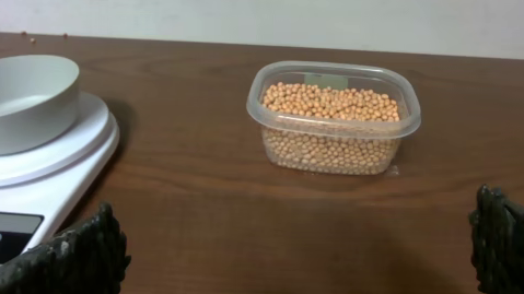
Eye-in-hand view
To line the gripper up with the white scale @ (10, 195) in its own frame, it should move 22.4 centimeters to the left and 11.0 centimeters down.
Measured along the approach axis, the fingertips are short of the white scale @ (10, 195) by 15.4 centimeters.
